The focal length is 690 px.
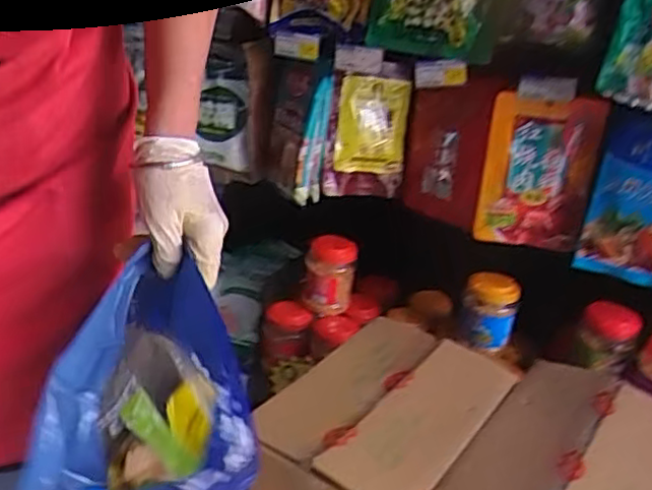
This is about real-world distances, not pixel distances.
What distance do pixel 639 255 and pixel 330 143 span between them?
529 millimetres

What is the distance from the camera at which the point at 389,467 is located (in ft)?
2.700

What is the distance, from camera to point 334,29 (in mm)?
1099

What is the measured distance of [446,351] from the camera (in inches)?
45.49

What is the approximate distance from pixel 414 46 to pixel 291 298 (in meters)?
0.522

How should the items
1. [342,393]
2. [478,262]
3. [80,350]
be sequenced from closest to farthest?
1. [80,350]
2. [342,393]
3. [478,262]

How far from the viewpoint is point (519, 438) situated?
899 mm

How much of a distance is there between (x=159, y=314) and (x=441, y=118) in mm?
745

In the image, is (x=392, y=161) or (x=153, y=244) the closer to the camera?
(x=153, y=244)

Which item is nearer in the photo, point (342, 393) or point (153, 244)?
point (153, 244)

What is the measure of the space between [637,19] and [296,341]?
0.767 meters

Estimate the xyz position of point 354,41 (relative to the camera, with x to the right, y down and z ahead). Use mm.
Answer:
(45, -320, 1088)

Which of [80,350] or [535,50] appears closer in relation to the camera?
[80,350]

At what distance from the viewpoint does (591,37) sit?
928 mm

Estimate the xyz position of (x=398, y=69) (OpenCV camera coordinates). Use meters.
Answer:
(0.125, -0.302, 1.192)

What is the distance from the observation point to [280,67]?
49.57 inches

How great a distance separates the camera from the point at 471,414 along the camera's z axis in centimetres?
94.8

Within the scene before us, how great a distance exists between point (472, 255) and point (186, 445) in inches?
34.55

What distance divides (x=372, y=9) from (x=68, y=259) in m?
0.689

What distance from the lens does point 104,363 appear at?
501 mm

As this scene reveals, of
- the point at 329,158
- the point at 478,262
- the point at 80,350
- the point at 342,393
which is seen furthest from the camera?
the point at 478,262

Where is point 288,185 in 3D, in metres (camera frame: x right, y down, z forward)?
(-0.065, -0.104, 1.213)

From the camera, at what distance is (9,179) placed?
508mm
